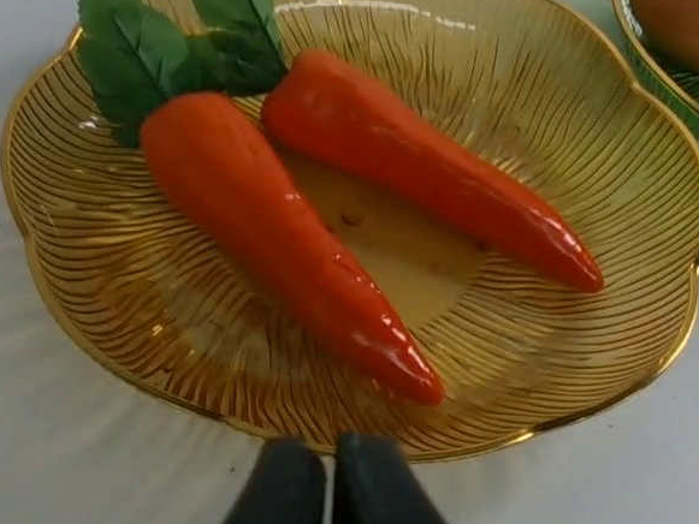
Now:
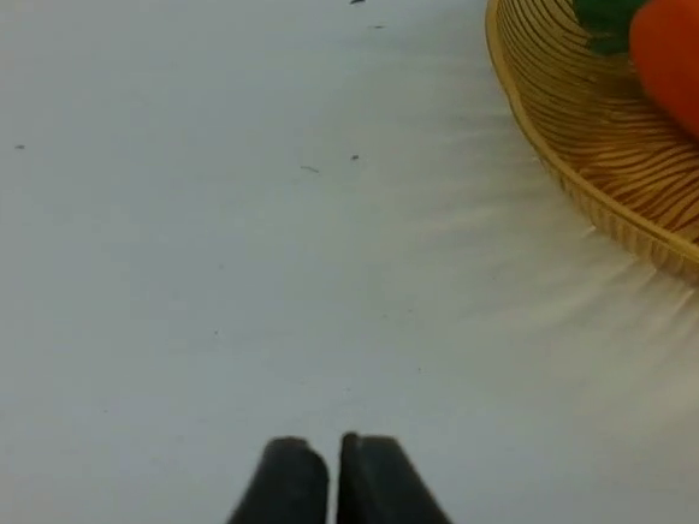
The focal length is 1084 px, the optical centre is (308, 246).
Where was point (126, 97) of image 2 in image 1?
out of view
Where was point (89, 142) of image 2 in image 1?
out of view
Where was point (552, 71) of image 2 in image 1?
[77, 173]
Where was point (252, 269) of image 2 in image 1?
out of view
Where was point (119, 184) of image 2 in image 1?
out of view
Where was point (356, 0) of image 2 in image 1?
out of view
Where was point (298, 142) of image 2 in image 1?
out of view
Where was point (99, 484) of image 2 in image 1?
out of view
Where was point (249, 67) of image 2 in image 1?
out of view
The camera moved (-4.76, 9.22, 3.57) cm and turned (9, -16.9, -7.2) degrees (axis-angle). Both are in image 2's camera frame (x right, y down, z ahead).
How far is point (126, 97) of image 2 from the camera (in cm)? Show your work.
In image 1: out of view, so can't triangulate
Depth ≈ 38.0 cm
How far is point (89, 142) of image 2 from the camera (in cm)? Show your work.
In image 1: out of view, so can't triangulate
Depth ≈ 35.9 cm
